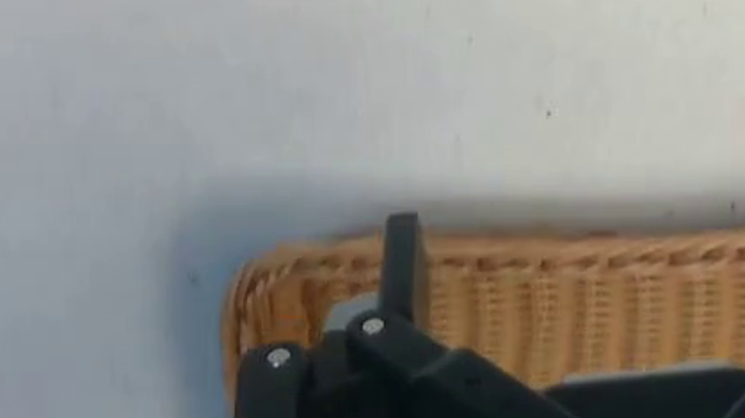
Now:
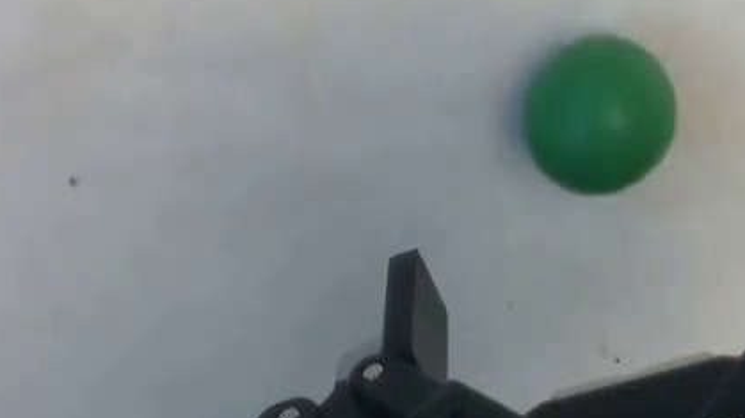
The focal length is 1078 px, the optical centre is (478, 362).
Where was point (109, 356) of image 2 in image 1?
[75, 25]
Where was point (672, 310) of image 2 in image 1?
[605, 76]
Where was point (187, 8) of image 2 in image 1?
out of view
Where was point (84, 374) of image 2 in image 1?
[44, 41]
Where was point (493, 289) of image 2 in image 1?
[460, 24]
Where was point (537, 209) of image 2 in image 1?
out of view
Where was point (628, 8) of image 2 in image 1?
out of view
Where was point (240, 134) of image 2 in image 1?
out of view
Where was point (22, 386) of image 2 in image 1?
out of view
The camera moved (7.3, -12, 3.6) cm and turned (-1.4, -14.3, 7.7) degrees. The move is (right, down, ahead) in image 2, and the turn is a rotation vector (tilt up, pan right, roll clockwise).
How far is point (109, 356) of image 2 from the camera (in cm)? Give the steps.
Same point in image 1: (75, 25)
Lens distortion: small
Corrected for the turn = (75, 25) rotated by (1.4, 14.3, -7.7) degrees = (318, 55)
Parallax in y = 55 − 356 = -301 px
Pixels from centre = 55 − 362 = -307 px
Depth = (focal length × move down − pixels from centre × move ahead) ÷ parallax = (1078 × (-12) − (-307) × 3.6) ÷ (-301) = (-12936 − (-1105.2)) ÷ (-301) = -11830.8 ÷ (-301) = 39.3 cm
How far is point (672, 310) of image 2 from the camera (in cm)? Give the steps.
Same point in image 1: (605, 76)
Lens distortion: small
Corrected for the turn = (605, 76) rotated by (1.4, 14.3, -7.7) degrees = (848, -5)
Parallax in y = -5 − 310 = -315 px
Pixels from centre = -5 − 362 = -367 px
Depth = (focal length × move down − pixels from centre × move ahead) ÷ parallax = (1078 × (-12) − (-367) × 3.6) ÷ (-315) = (-12936 − (-1321.2)) ÷ (-315) = -11614.8 ÷ (-315) = 36.9 cm
